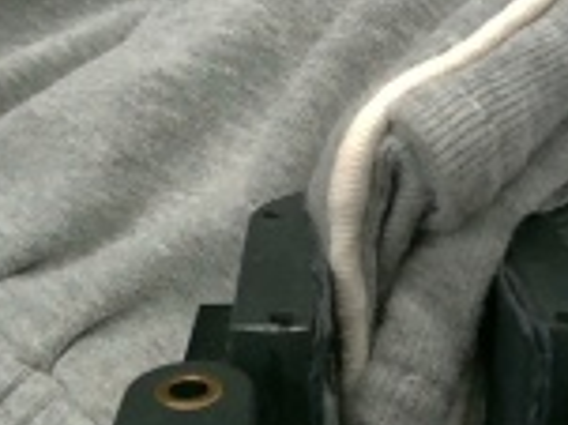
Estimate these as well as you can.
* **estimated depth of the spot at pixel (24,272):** 151 millimetres
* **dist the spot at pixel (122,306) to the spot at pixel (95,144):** 30 millimetres
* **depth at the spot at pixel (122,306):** 134 millimetres
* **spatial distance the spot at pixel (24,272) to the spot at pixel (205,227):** 44 millimetres
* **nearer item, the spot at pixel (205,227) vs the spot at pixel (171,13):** the spot at pixel (205,227)
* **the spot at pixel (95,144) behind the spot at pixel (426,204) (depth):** 56 millimetres
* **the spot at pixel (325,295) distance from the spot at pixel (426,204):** 15 millimetres
